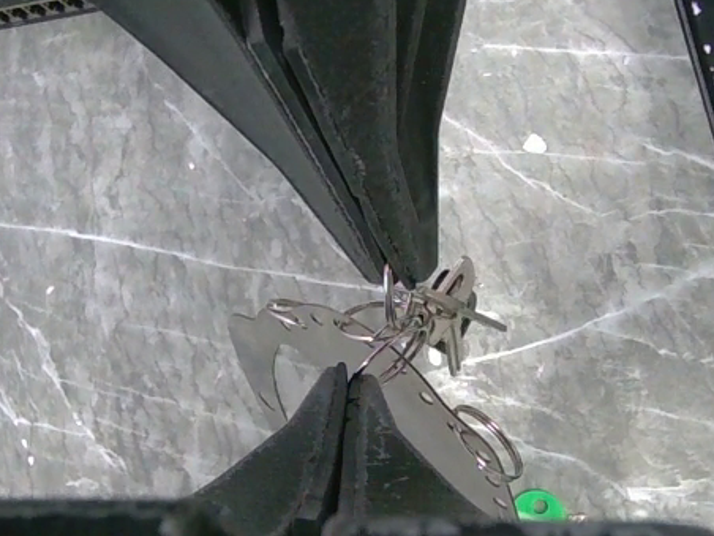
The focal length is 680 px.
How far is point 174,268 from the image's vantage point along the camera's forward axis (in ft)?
1.194

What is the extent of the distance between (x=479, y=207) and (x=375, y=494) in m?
0.246

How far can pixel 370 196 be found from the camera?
116 mm

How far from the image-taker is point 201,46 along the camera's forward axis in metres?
0.092

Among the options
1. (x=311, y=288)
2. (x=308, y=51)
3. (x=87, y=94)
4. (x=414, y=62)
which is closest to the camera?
(x=308, y=51)

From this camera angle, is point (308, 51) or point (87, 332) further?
point (87, 332)

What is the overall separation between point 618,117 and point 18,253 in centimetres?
33.6

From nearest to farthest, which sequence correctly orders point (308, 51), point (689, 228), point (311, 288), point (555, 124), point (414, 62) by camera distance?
point (308, 51) → point (414, 62) → point (689, 228) → point (555, 124) → point (311, 288)

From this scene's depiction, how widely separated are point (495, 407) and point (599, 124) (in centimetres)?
13.4

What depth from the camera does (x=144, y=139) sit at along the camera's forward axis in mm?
393

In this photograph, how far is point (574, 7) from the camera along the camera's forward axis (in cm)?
32.3

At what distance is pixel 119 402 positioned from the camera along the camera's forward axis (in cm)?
35.5

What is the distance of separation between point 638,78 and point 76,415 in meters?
0.324

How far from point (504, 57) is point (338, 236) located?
23.5cm

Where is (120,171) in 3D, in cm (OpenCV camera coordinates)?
(-13.3, -5.4, 39.3)

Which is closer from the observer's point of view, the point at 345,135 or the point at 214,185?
the point at 345,135

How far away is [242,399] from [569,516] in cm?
15.9

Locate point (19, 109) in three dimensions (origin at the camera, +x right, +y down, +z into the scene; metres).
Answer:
(-0.209, -0.097, 0.434)

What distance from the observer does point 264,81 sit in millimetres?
97

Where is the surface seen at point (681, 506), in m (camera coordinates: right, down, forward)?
(0.126, 0.093, 0.255)

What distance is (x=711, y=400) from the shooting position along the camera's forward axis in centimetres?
26.1

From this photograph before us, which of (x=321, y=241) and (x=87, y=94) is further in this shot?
(x=87, y=94)

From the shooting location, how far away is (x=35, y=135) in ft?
1.391
